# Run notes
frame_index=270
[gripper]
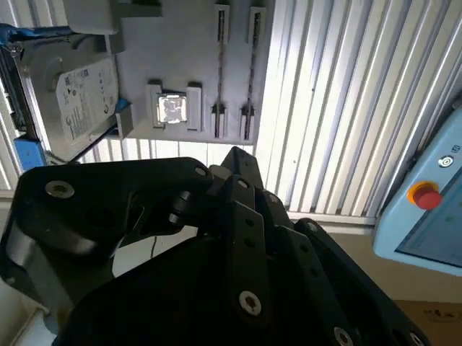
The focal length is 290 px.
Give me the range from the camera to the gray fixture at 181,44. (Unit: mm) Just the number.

313

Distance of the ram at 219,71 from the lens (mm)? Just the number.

325

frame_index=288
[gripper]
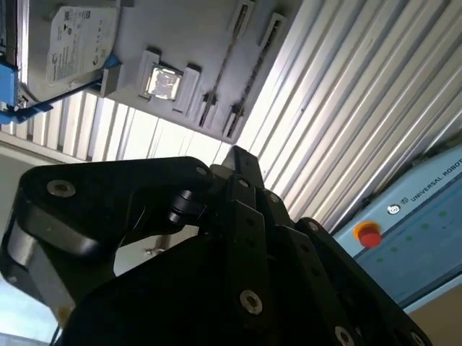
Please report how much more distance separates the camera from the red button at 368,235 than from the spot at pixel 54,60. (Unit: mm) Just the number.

168

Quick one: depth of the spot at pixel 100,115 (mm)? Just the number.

364

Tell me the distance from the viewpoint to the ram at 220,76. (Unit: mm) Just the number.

328

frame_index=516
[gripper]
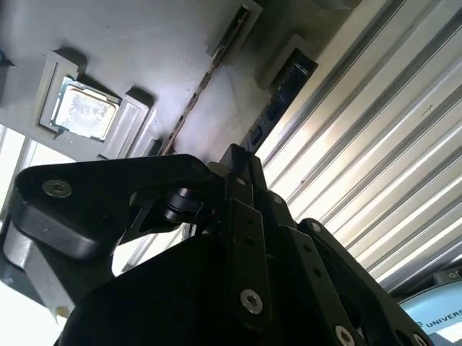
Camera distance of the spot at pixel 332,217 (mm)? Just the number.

249

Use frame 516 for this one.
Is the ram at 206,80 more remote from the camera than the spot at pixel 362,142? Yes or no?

no

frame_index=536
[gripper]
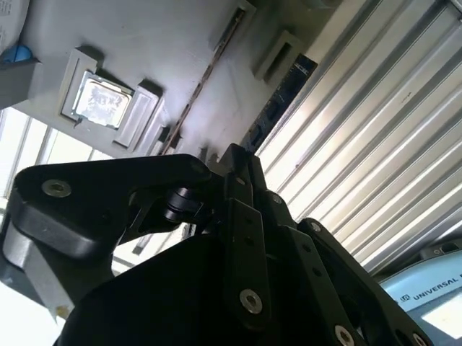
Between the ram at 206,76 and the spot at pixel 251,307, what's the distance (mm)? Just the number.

179

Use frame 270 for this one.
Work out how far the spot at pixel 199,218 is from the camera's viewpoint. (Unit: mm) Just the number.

115

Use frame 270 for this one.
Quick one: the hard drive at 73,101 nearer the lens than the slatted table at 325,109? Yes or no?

yes

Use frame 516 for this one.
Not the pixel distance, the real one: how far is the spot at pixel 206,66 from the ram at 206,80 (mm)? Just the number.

9

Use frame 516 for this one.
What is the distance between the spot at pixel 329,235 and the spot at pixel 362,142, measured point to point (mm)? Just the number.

124

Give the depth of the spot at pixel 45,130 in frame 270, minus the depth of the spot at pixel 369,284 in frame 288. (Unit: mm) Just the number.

123

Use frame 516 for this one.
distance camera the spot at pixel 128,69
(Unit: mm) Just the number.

181

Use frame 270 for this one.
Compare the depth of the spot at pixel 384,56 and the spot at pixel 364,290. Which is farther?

spot at pixel 384,56

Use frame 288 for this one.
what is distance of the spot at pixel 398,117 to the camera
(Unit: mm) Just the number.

356

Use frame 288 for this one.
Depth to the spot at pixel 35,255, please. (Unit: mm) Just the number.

67

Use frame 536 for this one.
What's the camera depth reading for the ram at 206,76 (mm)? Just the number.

208

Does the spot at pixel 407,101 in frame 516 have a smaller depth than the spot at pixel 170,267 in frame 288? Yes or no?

no

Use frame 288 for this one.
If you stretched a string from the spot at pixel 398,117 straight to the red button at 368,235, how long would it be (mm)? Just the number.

159

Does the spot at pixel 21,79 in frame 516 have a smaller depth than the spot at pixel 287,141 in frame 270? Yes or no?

yes

